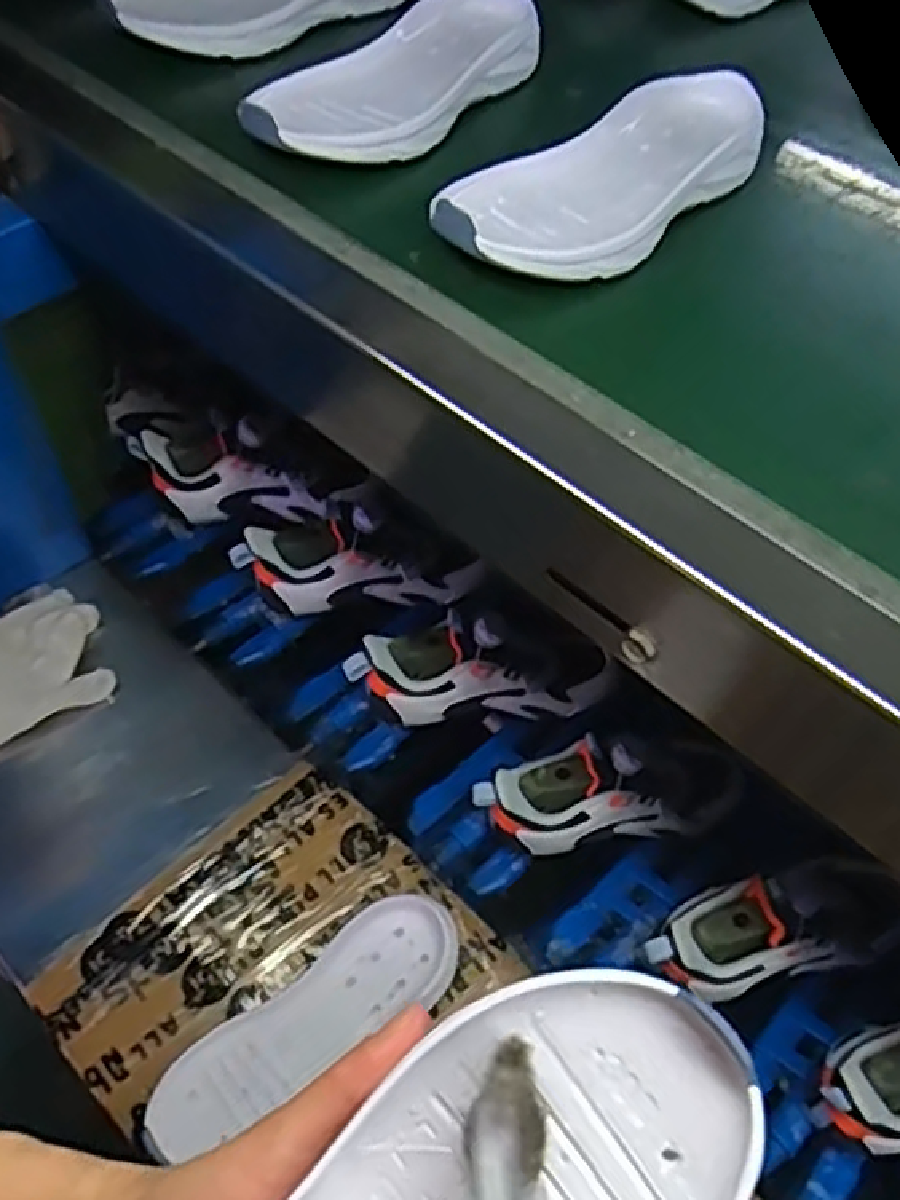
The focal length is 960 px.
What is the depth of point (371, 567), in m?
0.79
